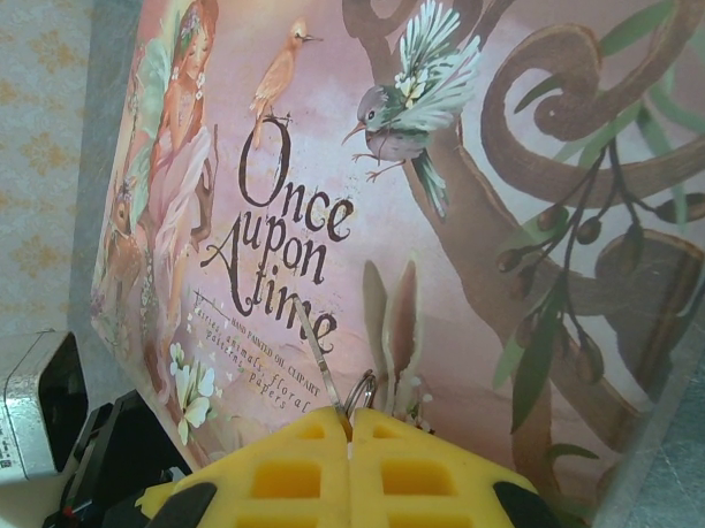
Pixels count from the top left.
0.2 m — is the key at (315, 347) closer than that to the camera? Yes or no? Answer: yes
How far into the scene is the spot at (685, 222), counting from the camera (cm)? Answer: 6.5 cm
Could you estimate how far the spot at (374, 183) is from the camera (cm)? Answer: 10.5 cm
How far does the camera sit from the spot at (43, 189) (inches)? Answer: 24.4 in
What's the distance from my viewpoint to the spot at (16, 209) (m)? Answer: 0.601 m
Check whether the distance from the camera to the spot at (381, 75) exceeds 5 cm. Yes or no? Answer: yes
